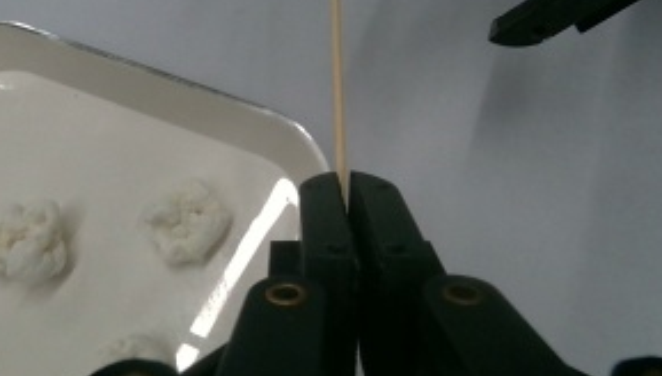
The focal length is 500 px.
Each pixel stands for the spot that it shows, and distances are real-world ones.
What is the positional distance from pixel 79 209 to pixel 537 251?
0.14m

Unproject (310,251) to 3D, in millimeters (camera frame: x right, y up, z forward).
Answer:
(-3, -10, 78)

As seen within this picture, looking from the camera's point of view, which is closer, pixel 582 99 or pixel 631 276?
pixel 631 276

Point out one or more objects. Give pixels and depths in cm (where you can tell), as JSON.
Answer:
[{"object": "thin wooden skewer", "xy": [335, 49]}, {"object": "white tray", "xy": [150, 88], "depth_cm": 15.5}]

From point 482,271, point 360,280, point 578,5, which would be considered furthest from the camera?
point 482,271

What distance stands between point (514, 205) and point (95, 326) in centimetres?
13.1

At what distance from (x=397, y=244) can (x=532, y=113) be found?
113 millimetres

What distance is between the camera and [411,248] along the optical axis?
0.08m

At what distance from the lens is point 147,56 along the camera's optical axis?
177 mm

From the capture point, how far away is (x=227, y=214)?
14.8cm

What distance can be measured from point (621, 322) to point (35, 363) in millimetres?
165

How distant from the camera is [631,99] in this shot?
17.4cm

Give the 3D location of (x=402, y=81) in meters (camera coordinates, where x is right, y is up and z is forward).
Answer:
(0.024, 0.037, 0.175)

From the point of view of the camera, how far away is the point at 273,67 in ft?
0.58

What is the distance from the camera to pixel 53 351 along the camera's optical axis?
0.441 ft

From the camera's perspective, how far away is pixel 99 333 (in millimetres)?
137

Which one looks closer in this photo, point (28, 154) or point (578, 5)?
point (578, 5)

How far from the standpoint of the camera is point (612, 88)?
0.577ft
